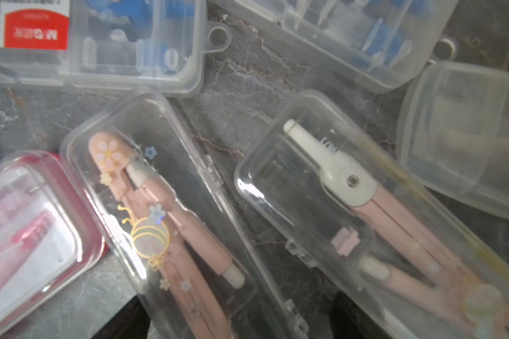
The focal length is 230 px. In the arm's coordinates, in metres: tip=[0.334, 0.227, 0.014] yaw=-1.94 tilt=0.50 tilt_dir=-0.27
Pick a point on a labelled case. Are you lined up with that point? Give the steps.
Labelled case: at (11, 238)
Spot straight below the gripper: (236, 310)
Error right in the image ≈ -0.084 m
Error up in the image ≈ 0.030 m
Image right, in the arm's axes = (cos(yaw), sin(yaw)) = (cos(-1.94), sin(-1.94)) = (-0.361, -0.933)
Image up, in the arm's axes = (-sin(yaw), cos(yaw)) = (0.933, -0.361)
Move = error right × image right + error up × image up = -0.084 × (-0.361, -0.933) + 0.030 × (0.933, -0.361) = (0.058, 0.068) m
New position = tip + move = (0.334, 0.227) + (0.058, 0.068) = (0.392, 0.295) m
Distance to move = √(0.058² + 0.068²) = 0.089 m
Lined up (within 0.02 m)? 0.089 ≥ 0.02, so no
